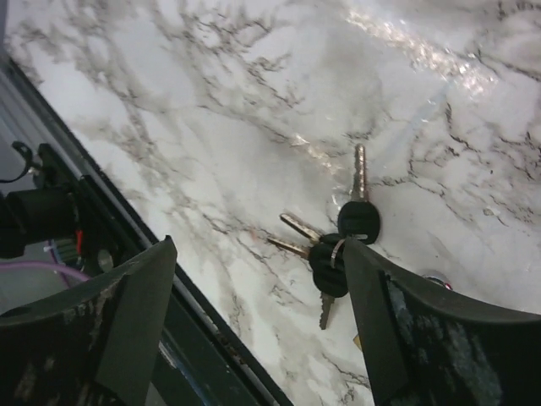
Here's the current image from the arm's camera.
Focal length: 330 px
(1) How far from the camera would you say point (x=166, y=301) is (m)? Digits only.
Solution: 0.137
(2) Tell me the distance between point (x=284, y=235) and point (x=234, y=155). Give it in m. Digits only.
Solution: 0.075
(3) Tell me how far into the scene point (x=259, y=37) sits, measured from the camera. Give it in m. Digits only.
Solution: 0.236
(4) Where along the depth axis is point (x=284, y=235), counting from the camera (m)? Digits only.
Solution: 0.252
